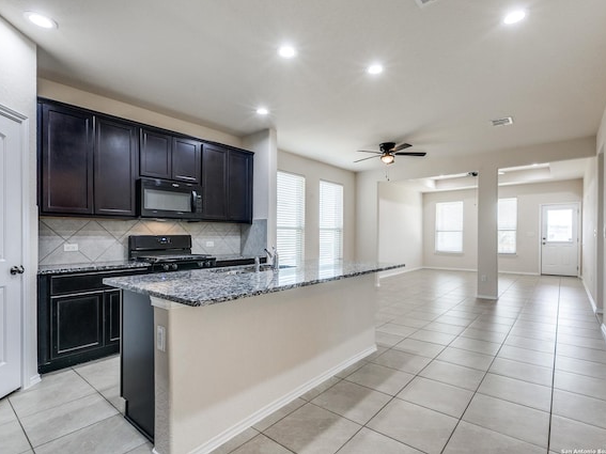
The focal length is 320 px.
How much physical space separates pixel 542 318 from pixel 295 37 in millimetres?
4861

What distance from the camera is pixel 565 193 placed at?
8514 mm

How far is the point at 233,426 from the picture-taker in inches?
77.4

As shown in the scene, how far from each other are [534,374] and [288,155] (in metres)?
4.88

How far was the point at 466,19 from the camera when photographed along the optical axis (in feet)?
7.57

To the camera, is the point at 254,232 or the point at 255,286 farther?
the point at 254,232

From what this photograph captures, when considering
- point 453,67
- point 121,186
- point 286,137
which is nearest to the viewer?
point 453,67

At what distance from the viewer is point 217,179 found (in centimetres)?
458

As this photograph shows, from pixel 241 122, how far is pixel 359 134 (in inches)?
71.8

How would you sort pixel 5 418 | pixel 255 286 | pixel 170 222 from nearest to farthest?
pixel 255 286 < pixel 5 418 < pixel 170 222

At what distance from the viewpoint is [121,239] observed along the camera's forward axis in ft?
12.7

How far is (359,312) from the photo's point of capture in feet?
10.2

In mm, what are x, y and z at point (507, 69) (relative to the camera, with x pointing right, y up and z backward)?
(1926, 1480, -2981)

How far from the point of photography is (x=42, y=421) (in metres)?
2.15

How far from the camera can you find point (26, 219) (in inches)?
104

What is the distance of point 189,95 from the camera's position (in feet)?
12.2

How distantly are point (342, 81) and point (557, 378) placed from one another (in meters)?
3.34

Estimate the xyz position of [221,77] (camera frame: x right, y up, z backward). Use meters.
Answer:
(-0.82, 1.52, -3.28)

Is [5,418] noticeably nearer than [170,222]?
Yes

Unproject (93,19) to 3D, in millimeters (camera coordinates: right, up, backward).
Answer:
(-1553, 1539, -2428)

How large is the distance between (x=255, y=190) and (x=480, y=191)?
4150mm

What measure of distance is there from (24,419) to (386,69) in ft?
12.9

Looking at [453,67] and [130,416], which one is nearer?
[130,416]
